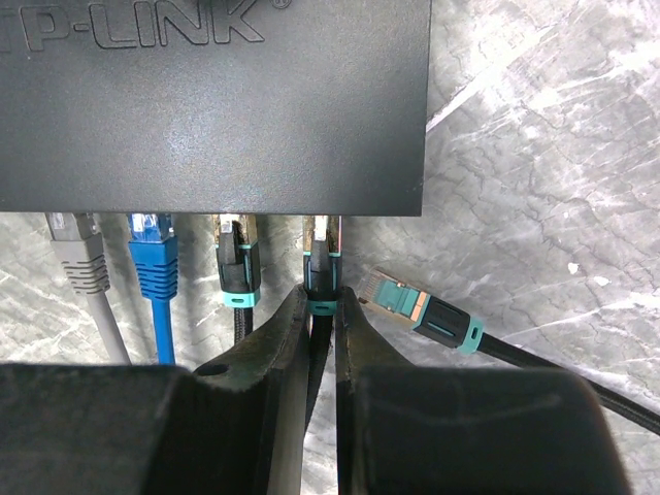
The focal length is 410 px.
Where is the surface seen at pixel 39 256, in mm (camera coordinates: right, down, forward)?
(-120, 4, 161)

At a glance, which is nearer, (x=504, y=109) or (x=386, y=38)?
(x=386, y=38)

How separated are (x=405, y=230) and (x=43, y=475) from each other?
121 millimetres

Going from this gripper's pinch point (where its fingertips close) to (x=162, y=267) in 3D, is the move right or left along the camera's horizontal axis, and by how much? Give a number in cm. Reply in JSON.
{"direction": "left", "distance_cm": 5.4}

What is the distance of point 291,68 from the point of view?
0.330 feet

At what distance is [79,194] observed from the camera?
0.383 feet

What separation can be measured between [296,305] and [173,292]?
55 millimetres

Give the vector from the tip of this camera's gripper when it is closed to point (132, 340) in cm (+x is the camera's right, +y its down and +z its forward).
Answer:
(-8.1, 2.2, 2.1)

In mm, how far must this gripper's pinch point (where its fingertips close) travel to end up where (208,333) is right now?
52

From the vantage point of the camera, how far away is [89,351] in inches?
6.91

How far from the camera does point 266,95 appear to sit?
0.10 metres

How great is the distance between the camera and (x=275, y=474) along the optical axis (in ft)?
0.22

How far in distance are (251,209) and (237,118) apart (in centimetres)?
2.5

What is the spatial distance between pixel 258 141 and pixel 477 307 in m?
0.10

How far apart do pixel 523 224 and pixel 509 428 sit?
11.6 centimetres

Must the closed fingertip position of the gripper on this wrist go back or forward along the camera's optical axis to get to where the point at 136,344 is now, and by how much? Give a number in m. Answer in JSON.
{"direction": "forward", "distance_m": 0.022}

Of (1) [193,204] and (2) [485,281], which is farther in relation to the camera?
(2) [485,281]

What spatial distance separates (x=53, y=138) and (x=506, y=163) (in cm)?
13.4

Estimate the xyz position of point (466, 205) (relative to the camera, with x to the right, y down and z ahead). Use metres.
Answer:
(0.043, -0.013, 0.134)

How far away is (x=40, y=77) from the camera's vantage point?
0.11 m

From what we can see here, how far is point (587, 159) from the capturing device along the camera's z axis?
0.408 ft

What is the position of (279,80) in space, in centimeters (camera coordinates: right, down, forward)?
(-1.5, -4.1, 10.2)

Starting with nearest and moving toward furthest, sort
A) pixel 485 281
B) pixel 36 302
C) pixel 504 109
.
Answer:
pixel 504 109 → pixel 485 281 → pixel 36 302

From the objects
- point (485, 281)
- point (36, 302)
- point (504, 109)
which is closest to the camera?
point (504, 109)

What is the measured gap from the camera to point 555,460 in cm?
2.9

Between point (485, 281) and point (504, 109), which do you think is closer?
point (504, 109)

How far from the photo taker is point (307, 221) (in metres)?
0.13
